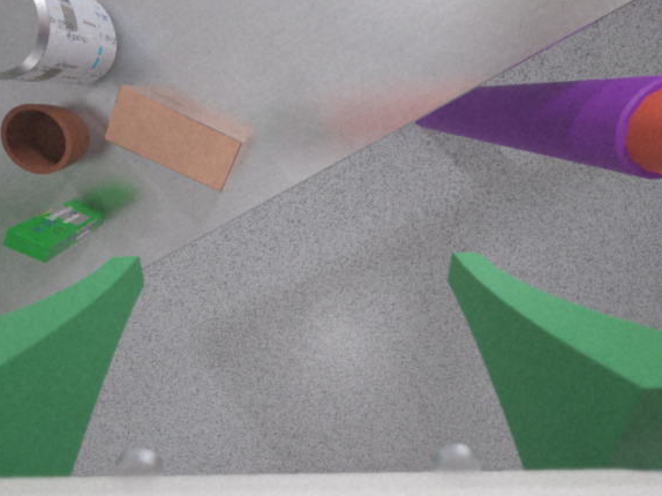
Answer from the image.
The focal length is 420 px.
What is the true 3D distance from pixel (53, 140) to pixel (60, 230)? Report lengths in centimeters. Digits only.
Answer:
9.6
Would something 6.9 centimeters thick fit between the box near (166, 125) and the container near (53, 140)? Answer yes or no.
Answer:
no
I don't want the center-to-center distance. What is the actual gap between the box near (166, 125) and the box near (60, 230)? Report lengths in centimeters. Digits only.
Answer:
8.1
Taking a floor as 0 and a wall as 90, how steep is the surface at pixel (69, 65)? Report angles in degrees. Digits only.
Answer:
90
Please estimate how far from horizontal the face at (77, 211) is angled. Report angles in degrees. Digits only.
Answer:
90
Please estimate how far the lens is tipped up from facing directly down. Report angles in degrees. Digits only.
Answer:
21
